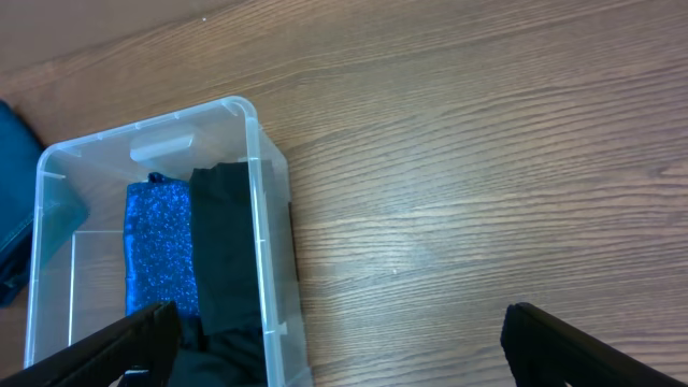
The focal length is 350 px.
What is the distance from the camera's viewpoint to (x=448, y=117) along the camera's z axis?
441 millimetres

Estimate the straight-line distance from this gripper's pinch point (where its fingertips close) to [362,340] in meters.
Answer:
0.35

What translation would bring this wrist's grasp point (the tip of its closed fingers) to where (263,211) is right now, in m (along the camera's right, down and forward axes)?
(-0.072, -0.017, 0.234)

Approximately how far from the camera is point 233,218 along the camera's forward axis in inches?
15.17

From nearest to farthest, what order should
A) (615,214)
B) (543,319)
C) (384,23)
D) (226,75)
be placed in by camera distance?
(543,319) < (615,214) < (384,23) < (226,75)

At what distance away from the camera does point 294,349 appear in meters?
0.40

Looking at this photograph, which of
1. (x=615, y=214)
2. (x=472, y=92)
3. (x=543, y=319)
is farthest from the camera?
(x=472, y=92)

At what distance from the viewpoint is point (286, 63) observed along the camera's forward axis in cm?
51.4

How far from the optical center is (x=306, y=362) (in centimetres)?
41.7

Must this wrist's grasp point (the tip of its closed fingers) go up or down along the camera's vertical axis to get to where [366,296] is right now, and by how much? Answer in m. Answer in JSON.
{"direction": "down", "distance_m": 0.091}

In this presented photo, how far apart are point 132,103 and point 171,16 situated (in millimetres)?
160

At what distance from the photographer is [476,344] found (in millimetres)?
381

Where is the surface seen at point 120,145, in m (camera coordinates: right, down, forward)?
(-0.266, -0.056, 0.419)

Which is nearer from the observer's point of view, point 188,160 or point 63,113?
point 188,160

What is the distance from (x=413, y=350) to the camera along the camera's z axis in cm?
39.5

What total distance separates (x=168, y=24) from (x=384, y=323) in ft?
1.92

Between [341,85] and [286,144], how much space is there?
4.42 inches

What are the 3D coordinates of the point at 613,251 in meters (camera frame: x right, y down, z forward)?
(0.291, 0.063, 0.369)

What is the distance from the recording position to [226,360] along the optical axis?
1.263 ft

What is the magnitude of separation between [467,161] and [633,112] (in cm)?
18.9

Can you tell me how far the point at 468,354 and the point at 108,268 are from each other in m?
0.47

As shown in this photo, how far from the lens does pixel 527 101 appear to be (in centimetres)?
42.1

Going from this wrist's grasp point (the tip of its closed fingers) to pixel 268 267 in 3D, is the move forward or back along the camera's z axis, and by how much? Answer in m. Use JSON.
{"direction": "forward", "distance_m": 0.224}

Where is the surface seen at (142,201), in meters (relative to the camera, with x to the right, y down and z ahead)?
(-0.255, 0.012, 0.445)

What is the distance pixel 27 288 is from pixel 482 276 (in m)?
0.68

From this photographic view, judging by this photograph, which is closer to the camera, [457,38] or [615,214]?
[615,214]
